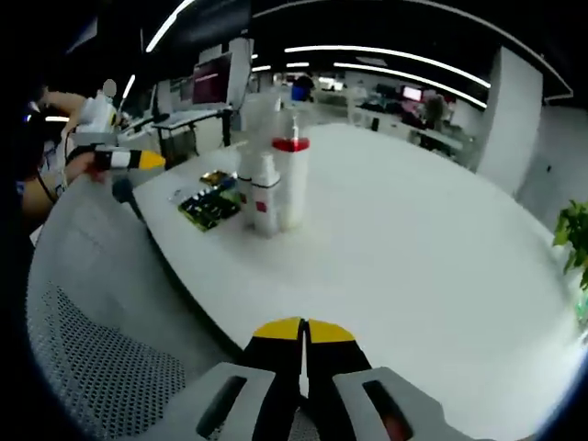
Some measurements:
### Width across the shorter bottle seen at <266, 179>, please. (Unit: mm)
29 mm

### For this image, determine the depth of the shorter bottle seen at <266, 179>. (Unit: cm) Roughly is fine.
22 cm

